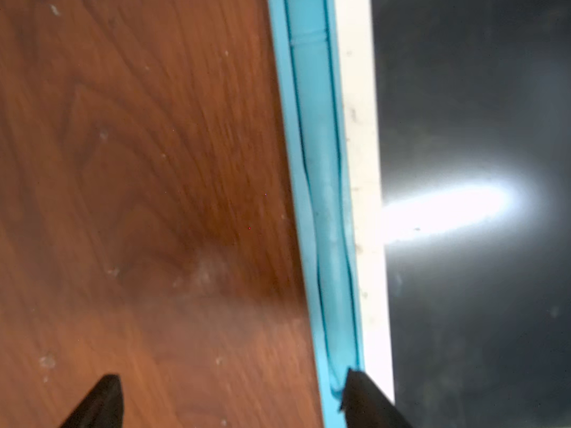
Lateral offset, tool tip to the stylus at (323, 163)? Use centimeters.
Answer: About 2.5 cm to the right.
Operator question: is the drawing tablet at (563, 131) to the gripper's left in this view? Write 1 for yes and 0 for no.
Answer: 0
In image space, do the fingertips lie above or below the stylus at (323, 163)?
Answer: The fingertips appear below the stylus at (323, 163) in the photo.
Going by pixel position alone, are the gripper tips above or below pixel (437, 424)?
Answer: In the frame, the gripper tips are above pixel (437, 424).
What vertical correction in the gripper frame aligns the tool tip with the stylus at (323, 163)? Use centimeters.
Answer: Shift 4.7 cm up.
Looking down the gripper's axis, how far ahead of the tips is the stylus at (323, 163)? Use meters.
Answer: I'd say 0.031 m.
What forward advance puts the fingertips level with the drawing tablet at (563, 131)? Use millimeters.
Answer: I'd say 29 mm.
